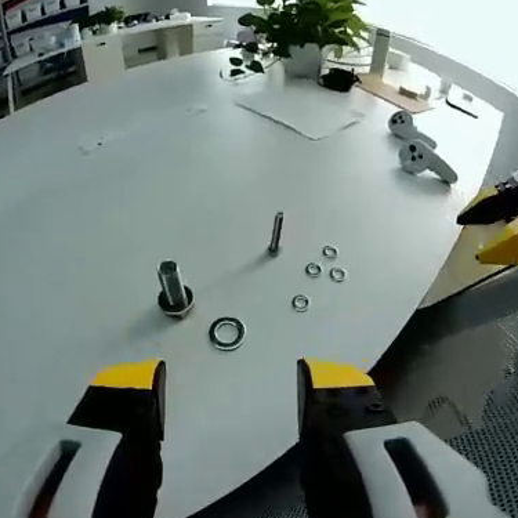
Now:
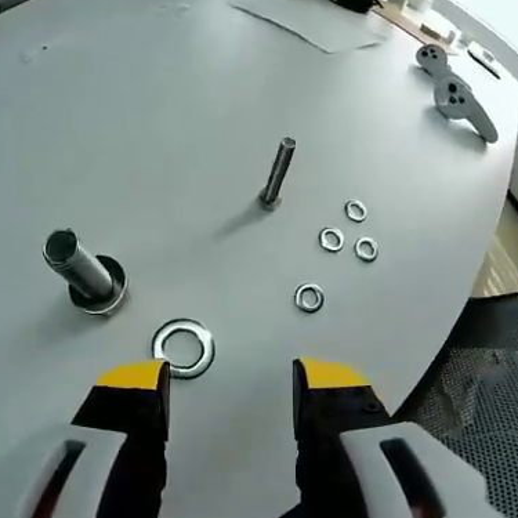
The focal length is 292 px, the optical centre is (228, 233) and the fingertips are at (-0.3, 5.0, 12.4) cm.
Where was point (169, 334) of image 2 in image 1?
[220, 326]
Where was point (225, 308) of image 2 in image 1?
[249, 313]
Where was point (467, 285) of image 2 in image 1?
[416, 300]
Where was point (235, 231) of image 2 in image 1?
[251, 268]
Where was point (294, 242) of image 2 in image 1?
[290, 272]
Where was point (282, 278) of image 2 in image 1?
[283, 293]
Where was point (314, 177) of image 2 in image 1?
[301, 233]
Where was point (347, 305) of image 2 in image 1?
[326, 307]
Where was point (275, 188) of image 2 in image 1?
[275, 243]
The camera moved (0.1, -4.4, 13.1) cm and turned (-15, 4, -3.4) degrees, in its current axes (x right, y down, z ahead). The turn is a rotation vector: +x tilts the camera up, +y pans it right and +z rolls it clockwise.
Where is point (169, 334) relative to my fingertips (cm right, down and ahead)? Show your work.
Match in image 1: (220, 326)
Lens distortion: small
Without the rotation = (220, 326) rotated by (15, -4, 3.4) degrees = (197, 246)
Disparity in y = 246 − 334 = -88 px
Pixels from centre = 246 − 233 = 13 px
Depth = (focal length × move down − pixels from centre × move ahead) / disparity = (292 × (-4.4) − 13 × 13.1) / (-88) = (-1284.8 − 170.3) / (-88) = -1455.1 / (-88) = 16.5 cm
Right of the camera ≈ -3.5 cm
Down from the camera ≈ 6.0 cm
From the fingertips = (right, down, depth) − fingertips = (-3.5, 6.0, 16.5) − (-0.3, 5.0, 12.4) = (-3.2, 1.0, 4.1) cm
Between the fingers? no
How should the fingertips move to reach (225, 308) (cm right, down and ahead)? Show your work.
Match in image 1: (249, 313)
Lens distortion: small
Without the rotation = (249, 313) rotated by (15, -4, 3.4) degrees = (226, 235)
Disparity in y = 235 − 308 = -73 px
Pixels from centre = 235 − 233 = 2 px
Depth = (focal length × move down − pixels from centre × move ahead) / disparity = (292 × (-4.4) − 2 × 13.1) / (-73) = (-1284.8 − 26.2) / (-73) = -1311 / (-73) = 18.0 cm
Right of the camera = (x − centre x) × depth / focal length = (225 − 228) × 18.0 / 292 = -0.2 cm
Down from the camera = (y − centre y) × depth / focal length = (308 − 233) × 18.0 / 292 = 4.6 cm
From the fingertips = (right, down, depth) − fingertips = (-0.2, 4.6, 18.0) − (-0.3, 5.0, 12.4) = (0.1, -0.4, 5.6) cm
Between the fingers? no
